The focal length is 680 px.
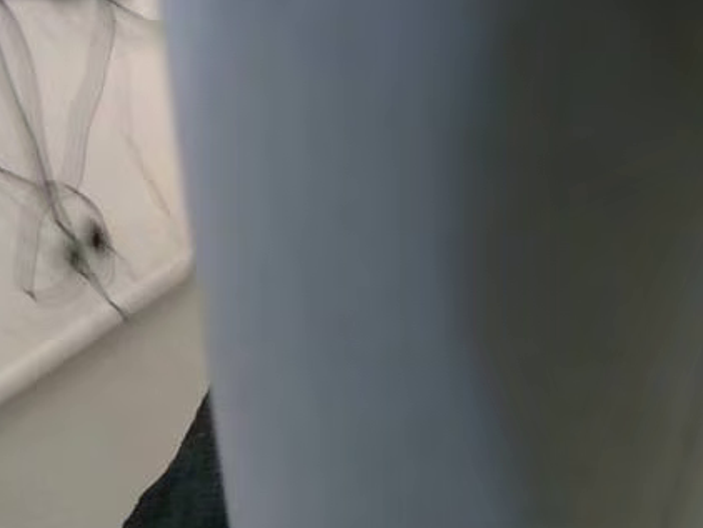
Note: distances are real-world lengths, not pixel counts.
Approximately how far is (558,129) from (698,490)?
0.102 ft

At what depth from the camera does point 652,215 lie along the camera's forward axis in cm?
4.5

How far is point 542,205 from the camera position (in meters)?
0.045

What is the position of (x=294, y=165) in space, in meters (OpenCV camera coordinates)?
(-0.004, -0.007, 0.049)

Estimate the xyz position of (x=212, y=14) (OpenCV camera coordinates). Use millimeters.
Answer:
(-10, -18, 49)

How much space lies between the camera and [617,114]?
0.043 meters

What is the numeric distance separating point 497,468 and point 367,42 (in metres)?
0.032

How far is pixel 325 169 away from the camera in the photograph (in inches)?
1.89

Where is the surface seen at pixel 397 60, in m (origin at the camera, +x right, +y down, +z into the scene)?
(0.003, -0.013, 0.044)

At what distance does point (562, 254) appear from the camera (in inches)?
1.79

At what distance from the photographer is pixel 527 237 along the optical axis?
0.149 feet

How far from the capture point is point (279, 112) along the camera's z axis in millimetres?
48

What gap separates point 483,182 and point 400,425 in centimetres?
2.0

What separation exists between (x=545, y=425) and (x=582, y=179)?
0.018 meters

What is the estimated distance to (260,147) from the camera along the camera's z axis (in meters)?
0.050

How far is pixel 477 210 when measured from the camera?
0.149 feet

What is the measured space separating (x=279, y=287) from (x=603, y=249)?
0.024 metres
